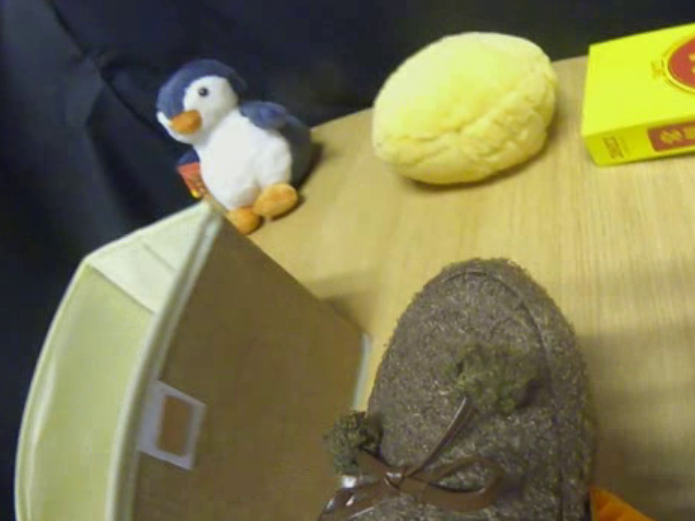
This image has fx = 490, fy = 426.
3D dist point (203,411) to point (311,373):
0.098 m
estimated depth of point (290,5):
0.651 m
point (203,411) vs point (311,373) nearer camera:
point (203,411)
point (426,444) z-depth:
0.118 m
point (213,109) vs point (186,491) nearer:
point (186,491)
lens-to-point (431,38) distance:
0.610 m
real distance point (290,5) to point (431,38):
0.229 m
